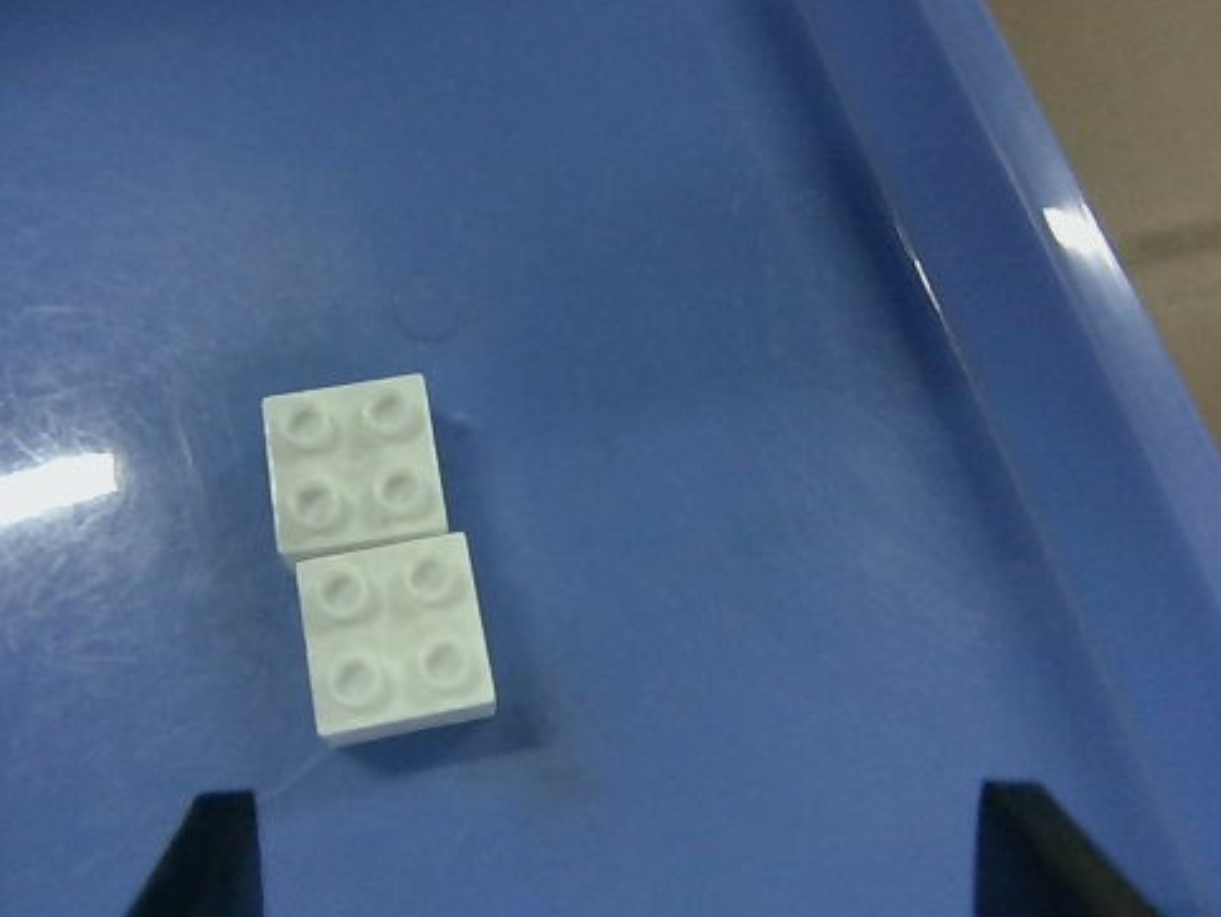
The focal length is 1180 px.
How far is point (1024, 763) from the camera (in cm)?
22.5
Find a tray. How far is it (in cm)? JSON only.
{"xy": [601, 105], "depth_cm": 28.1}
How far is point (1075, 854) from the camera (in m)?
0.124
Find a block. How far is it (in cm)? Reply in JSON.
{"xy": [398, 657], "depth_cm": 21.3}
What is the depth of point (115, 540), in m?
0.239
